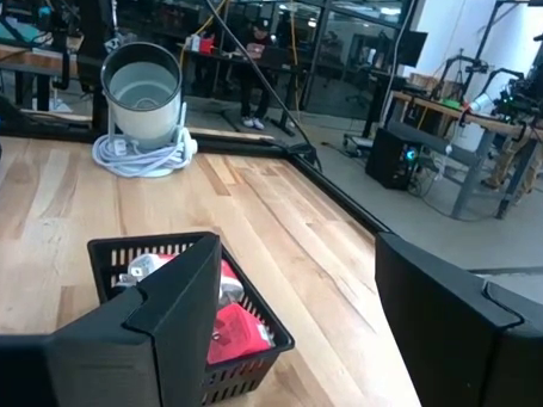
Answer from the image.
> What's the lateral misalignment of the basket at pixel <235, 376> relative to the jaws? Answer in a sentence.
Compared with the fingertips, the basket at pixel <235, 376> sits off to the side by 3.3 centimetres to the left.
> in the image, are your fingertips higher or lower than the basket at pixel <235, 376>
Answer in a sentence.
The fingertips are higher in the image.
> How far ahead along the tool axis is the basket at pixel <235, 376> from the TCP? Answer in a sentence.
The approach depth from the fingertips to the basket at pixel <235, 376> is about 9.9 centimetres.
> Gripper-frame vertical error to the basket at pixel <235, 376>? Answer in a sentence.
Viewed through the wrist-mounted camera, the basket at pixel <235, 376> is displaced vertically from the gripper's boresight by 14.7 centimetres down.
